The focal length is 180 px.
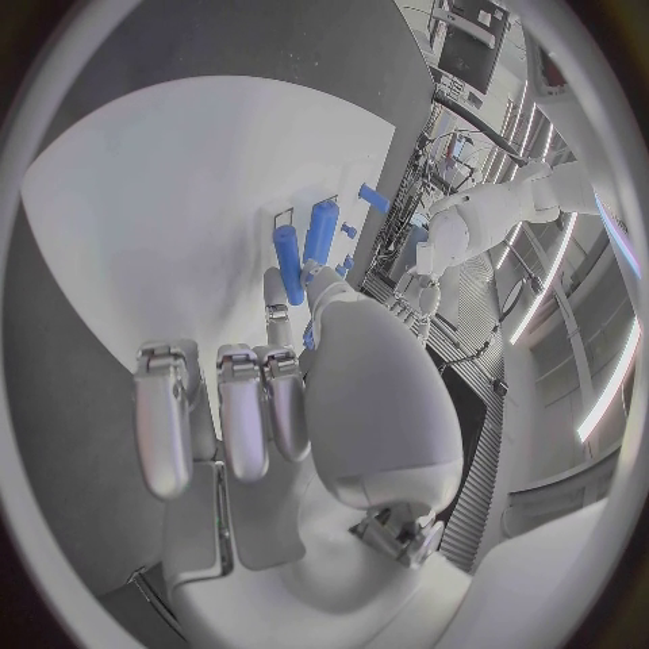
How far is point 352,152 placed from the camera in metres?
0.164

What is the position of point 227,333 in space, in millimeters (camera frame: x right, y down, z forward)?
(-80, 7, 150)

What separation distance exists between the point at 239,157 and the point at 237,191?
0.016 meters

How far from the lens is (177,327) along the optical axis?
0.320 feet

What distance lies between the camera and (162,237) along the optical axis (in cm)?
6.5

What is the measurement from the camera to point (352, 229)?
233 mm

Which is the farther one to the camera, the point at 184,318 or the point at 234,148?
the point at 184,318

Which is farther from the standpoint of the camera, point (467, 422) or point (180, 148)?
point (467, 422)

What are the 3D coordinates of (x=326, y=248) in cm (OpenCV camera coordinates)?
(0.7, -5.6, 16.3)

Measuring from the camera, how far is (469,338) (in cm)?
157.6

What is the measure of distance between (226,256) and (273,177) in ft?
0.174

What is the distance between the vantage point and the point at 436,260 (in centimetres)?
30.9

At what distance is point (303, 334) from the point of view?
14.37 inches

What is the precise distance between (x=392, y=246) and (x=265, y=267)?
834 millimetres

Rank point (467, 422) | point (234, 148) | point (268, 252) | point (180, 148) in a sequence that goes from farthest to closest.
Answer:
point (467, 422)
point (268, 252)
point (234, 148)
point (180, 148)

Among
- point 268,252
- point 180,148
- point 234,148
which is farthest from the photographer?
point 268,252

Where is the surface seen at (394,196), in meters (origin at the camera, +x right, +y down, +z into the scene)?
(0.258, -0.349, 0.537)

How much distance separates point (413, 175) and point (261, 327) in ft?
2.288

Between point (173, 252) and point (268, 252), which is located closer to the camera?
point (173, 252)

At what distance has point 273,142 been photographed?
9.0 centimetres

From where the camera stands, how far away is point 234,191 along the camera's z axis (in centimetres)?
8.8

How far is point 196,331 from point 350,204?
0.221 meters

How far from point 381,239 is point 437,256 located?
18.21 inches
